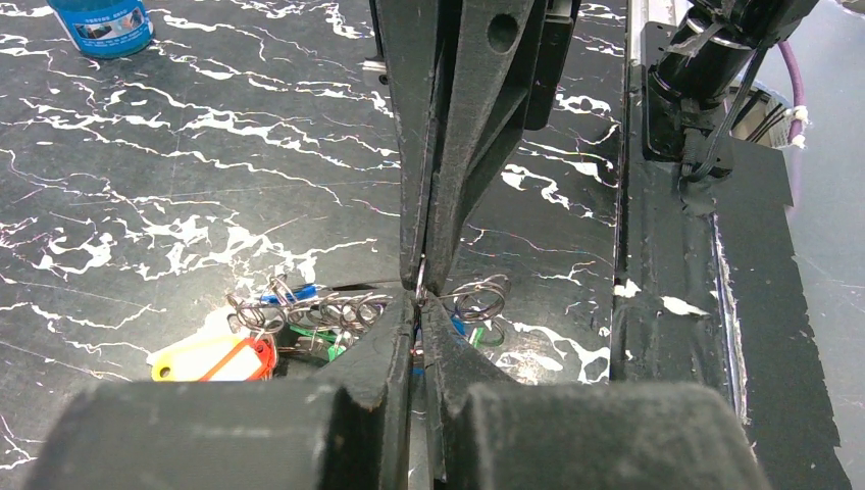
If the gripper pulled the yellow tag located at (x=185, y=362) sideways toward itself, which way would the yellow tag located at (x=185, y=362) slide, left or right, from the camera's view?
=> Right.
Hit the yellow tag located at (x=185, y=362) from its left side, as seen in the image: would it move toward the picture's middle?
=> Yes.
